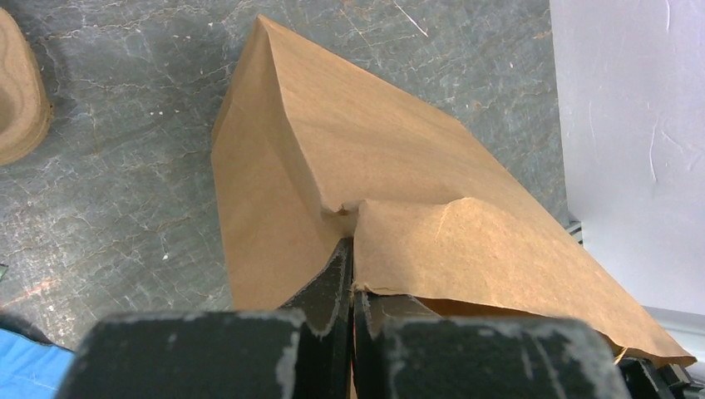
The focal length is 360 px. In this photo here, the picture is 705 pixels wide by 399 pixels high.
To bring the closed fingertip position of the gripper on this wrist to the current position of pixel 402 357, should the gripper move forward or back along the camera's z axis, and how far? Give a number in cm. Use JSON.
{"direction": "back", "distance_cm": 11.8}

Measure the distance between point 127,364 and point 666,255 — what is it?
86.6 cm

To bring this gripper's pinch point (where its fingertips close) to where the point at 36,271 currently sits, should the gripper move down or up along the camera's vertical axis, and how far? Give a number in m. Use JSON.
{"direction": "down", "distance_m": 0.037}

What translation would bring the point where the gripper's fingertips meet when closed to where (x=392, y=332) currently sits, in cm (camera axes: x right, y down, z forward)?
(0.5, -0.6, -11.5)

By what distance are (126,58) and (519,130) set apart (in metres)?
0.589

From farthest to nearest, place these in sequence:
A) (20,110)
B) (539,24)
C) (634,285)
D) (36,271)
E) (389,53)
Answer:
(634,285), (539,24), (389,53), (36,271), (20,110)

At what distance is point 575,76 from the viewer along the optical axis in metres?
0.704

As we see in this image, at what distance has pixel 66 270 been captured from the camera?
0.292m

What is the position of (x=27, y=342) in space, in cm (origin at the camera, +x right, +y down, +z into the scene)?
(-25.1, 10.8, 27.1)

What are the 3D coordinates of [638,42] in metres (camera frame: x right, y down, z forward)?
(0.486, -0.274, 0.617)

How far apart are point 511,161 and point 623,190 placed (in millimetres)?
256

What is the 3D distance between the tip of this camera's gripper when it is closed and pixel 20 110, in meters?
0.224

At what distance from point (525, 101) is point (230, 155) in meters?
0.563

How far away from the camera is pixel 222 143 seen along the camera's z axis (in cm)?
30.8

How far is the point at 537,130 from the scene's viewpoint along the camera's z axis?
0.672 m

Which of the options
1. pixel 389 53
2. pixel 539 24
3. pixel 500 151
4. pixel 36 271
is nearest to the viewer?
pixel 36 271

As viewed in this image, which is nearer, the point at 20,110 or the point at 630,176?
the point at 20,110

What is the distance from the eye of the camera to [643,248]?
26.99 inches

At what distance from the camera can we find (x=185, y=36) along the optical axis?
33.6 cm

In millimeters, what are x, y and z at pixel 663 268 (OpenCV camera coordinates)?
(572, 126, 666)

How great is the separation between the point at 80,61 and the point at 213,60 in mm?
107

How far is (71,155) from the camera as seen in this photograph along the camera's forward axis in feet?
0.956

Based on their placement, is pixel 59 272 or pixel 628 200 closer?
pixel 59 272

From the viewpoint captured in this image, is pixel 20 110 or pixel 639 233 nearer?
pixel 20 110

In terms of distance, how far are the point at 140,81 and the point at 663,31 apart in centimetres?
76.8

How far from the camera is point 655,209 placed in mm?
656

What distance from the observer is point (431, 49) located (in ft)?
1.681
